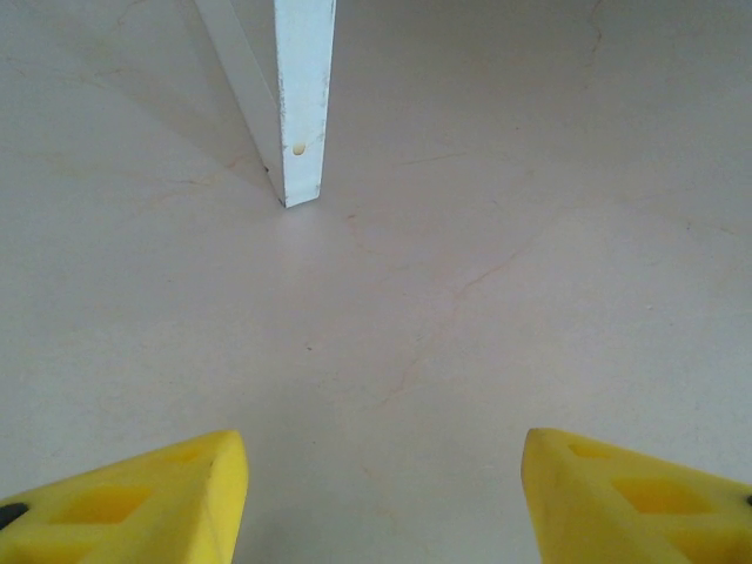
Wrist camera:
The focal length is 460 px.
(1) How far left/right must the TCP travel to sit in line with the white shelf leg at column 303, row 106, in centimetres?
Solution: Left by 1.8 cm.
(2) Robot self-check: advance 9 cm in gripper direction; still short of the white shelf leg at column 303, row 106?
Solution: No.
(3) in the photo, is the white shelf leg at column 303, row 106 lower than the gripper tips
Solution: No.
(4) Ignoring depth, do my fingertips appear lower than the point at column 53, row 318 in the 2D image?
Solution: Yes.
